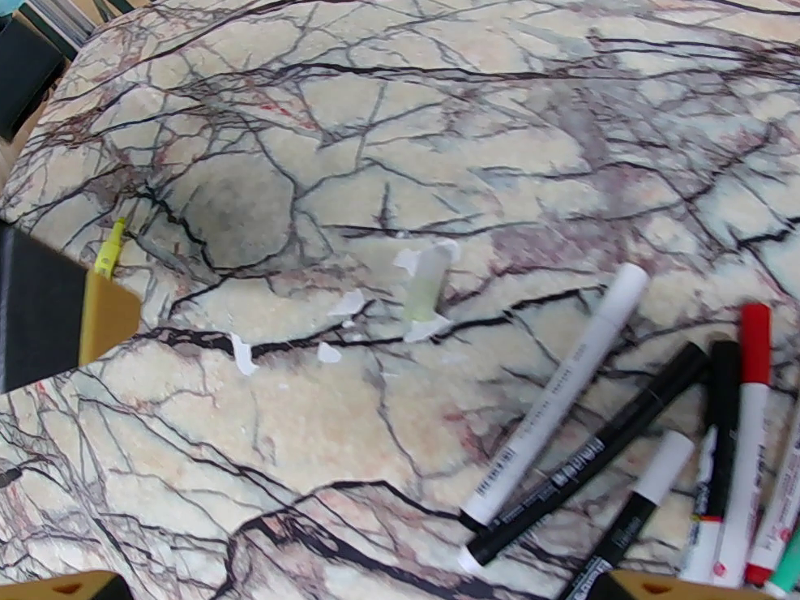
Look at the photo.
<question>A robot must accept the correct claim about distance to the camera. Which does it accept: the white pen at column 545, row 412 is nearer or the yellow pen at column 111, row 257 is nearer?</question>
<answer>The white pen is nearer</answer>
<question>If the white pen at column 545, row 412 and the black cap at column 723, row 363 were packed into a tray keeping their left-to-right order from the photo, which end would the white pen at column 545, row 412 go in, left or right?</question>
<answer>Left</answer>
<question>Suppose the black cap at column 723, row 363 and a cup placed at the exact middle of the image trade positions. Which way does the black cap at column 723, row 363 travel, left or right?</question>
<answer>Left</answer>
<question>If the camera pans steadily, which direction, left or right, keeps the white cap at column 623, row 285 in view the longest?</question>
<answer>Right</answer>
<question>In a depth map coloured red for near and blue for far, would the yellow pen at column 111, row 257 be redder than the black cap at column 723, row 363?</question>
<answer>No</answer>
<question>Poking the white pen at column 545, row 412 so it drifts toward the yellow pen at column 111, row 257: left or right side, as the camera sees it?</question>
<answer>Right</answer>
